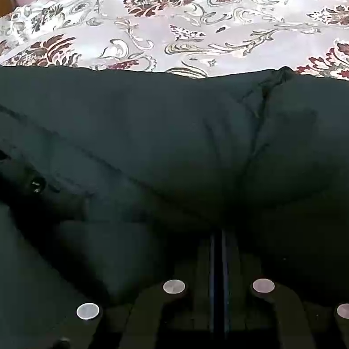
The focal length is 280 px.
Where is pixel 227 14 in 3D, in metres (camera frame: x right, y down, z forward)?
(0.096, -0.316, 0.469)

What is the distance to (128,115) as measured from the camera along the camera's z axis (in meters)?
0.130

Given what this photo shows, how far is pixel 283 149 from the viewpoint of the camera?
115 millimetres

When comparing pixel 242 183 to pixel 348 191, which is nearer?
pixel 348 191

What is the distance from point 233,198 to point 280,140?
0.112 feet

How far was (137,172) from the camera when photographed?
0.118m

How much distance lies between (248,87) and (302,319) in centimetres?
12.2

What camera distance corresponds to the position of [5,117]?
0.125m

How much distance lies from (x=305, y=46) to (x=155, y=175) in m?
0.210

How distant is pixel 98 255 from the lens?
4.34 inches

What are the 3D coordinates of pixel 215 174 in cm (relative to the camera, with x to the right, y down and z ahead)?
(1.8, 0.0, 11.8)

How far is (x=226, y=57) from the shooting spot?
9.68 inches

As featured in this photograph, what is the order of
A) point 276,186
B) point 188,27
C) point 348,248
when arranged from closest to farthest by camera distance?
point 348,248
point 276,186
point 188,27

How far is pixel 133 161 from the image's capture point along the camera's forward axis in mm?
119

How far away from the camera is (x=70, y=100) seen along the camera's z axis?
0.132m

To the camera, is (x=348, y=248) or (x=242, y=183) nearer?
(x=348, y=248)

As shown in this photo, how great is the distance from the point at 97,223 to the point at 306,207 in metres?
0.090

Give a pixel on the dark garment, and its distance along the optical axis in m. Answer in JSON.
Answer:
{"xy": [193, 147], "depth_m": 0.122}
